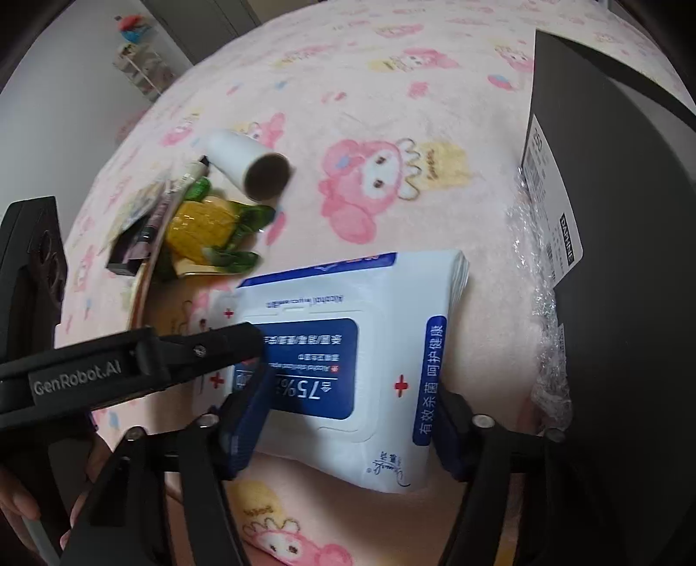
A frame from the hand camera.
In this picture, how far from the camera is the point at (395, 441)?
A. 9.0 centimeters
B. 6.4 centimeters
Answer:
A
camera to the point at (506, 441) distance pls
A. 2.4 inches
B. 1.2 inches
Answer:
A
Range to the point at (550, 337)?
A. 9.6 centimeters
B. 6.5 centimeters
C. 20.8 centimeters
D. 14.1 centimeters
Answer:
A
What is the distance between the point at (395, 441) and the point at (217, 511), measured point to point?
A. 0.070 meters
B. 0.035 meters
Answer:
A
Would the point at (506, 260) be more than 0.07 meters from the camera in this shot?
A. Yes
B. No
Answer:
A
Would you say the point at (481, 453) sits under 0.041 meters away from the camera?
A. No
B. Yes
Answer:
A
